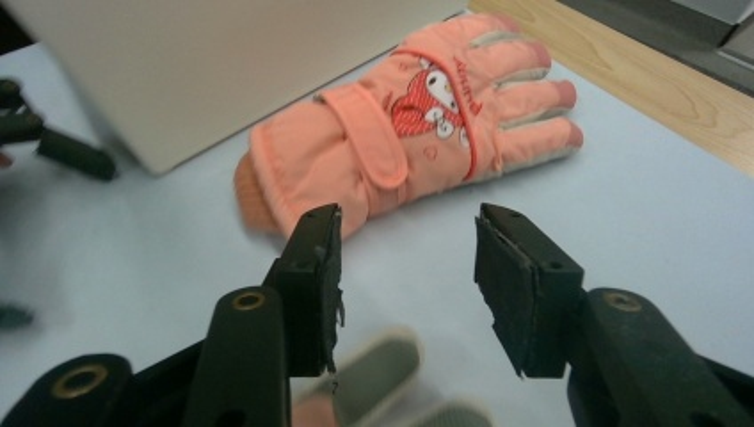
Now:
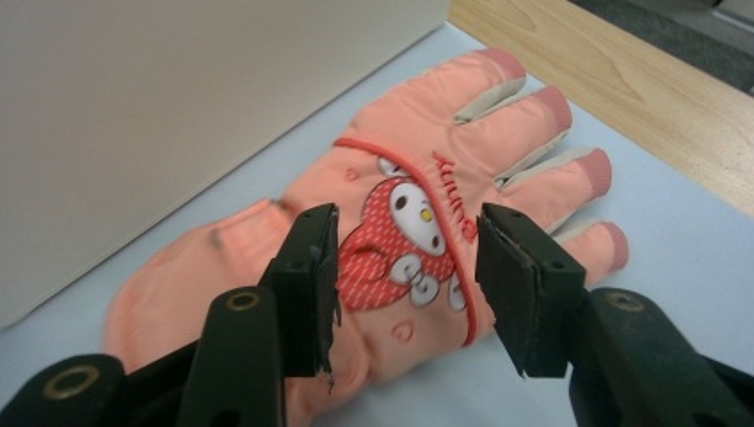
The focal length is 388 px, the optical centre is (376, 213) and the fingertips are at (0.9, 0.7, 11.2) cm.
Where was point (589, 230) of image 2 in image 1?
[556, 122]
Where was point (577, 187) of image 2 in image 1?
[548, 94]
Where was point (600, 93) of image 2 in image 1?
[580, 63]
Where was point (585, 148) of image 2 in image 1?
[558, 77]
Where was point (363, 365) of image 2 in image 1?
[405, 171]
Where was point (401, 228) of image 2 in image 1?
[432, 94]
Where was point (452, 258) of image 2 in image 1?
[462, 118]
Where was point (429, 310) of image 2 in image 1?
[447, 142]
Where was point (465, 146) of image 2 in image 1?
[474, 59]
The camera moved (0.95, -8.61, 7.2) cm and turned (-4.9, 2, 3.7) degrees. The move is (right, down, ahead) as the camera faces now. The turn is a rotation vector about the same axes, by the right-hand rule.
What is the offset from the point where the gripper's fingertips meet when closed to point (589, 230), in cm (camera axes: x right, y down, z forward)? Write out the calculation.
In image 1: (556, 122)
Lens distortion: small
With the camera's turn undone = (556, 122) rotated by (4.9, -2, -3.7) degrees = (537, 77)
Shift in y = 77 − 230 = -153 px
Pixels from centre = 77 − 213 = -136 px
Depth = (focal length × move down − pixels from centre × move ahead) / shift = (388 × (-8.61) − (-136) × 7.2) / (-153) = (-3340.68 − (-979.2)) / (-153) = -2361.48 / (-153) = 15.4 cm
Right of the camera = (x − centre x) × depth / focal length = (589 − 376) × 15.4 / 388 = 8.5 cm
Down from the camera = (y − centre y) × depth / focal length = (230 − 213) × 15.4 / 388 = 0.7 cm
Offset = (right, down, depth) − fingertips = (8.5, 0.7, 15.4) − (0.9, 0.7, 11.2) = (7.6, 0.0, 4.2) cm
Between the fingers? no
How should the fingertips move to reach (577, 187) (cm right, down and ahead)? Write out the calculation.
In image 1: (548, 94)
Lens distortion: small
With the camera's turn undone = (548, 94) rotated by (4.9, -2, -3.7) degrees = (528, 48)
Shift in y = 48 − 187 = -139 px
Pixels from centre = 48 − 213 = -165 px
Depth = (focal length × move down − pixels from centre × move ahead) / shift = (388 × (-8.61) − (-165) × 7.2) / (-139) = (-3340.68 − (-1188)) / (-139) = -2152.68 / (-139) = 15.5 cm
Right of the camera = (x − centre x) × depth / focal length = (577 − 376) × 15.5 / 388 = 8.0 cm
Down from the camera = (y − centre y) × depth / focal length = (187 − 213) × 15.5 / 388 = -1.0 cm
Offset = (right, down, depth) − fingertips = (8.0, -1.0, 15.5) − (0.9, 0.7, 11.2) = (7.1, -1.7, 4.3) cm
Between the fingers? no
